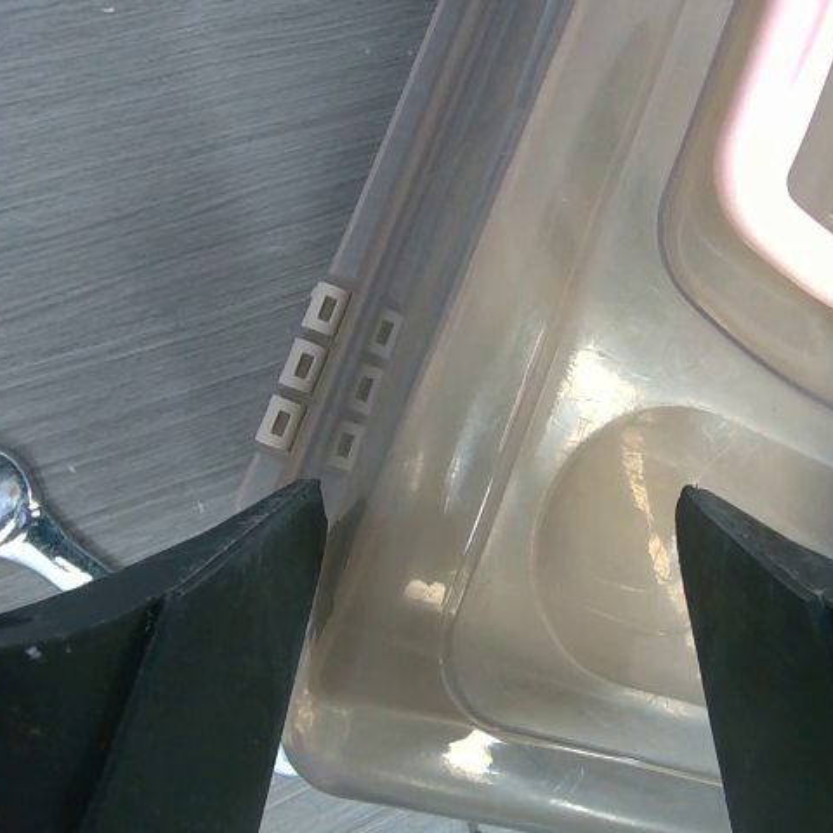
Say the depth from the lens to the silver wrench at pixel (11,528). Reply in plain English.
Maybe 286 mm.
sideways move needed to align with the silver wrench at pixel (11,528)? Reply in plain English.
From here, 209 mm left.
